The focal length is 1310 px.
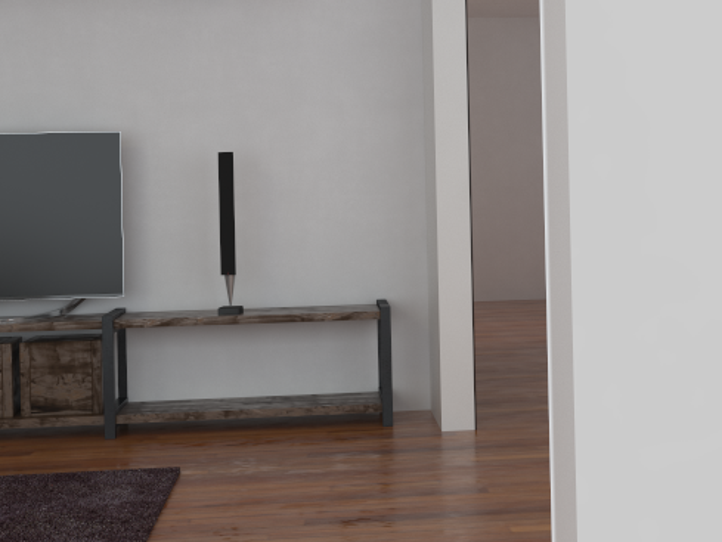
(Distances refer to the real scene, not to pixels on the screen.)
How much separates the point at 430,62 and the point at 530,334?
146 inches

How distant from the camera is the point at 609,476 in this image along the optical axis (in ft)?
3.08

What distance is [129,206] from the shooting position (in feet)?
19.2

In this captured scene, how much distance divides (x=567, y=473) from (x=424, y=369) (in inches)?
197

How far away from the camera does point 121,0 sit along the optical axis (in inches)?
229

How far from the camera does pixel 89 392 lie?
221 inches

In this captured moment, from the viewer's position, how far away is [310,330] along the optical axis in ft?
19.4

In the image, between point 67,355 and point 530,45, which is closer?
point 67,355

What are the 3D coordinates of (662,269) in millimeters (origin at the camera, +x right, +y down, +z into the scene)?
(217, -1, 933)

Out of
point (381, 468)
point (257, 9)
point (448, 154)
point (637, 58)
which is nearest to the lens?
point (637, 58)

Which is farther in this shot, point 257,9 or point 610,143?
point 257,9

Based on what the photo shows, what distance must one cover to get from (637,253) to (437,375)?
4.64m

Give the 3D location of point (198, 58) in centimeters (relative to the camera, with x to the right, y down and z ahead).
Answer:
(-72, -94, 584)

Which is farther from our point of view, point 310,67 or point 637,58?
point 310,67

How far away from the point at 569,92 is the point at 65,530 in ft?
10.9

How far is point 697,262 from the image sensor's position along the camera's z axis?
93 cm

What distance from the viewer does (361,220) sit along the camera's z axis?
5.91 metres

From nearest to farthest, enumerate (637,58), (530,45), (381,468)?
1. (637,58)
2. (381,468)
3. (530,45)

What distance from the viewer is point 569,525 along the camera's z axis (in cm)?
97

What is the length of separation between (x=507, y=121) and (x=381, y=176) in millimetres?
5768

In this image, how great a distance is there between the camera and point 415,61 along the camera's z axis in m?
5.87

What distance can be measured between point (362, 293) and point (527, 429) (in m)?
1.02

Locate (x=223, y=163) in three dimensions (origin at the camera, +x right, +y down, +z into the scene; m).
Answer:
(-0.58, -0.46, 5.60)
